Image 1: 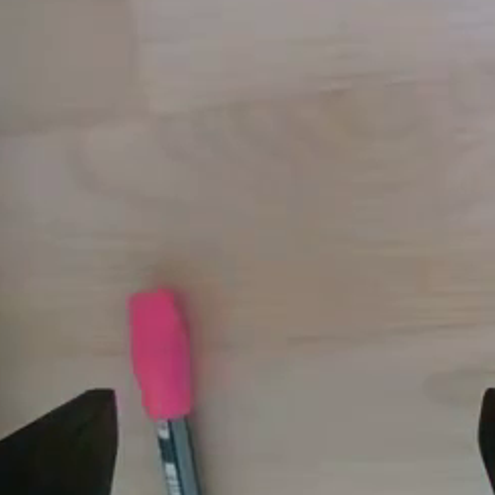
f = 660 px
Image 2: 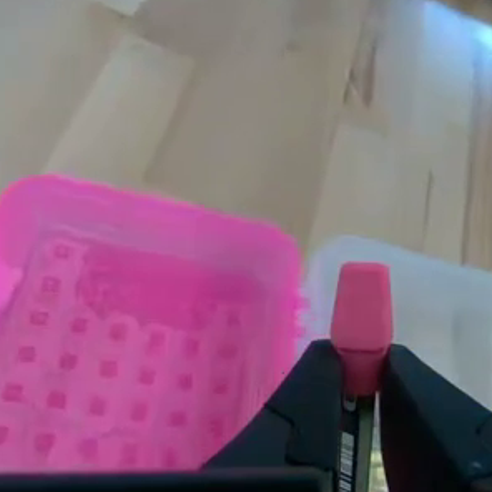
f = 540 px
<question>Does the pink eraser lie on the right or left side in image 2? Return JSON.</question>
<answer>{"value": "right"}</answer>
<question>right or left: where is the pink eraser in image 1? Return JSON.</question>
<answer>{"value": "left"}</answer>
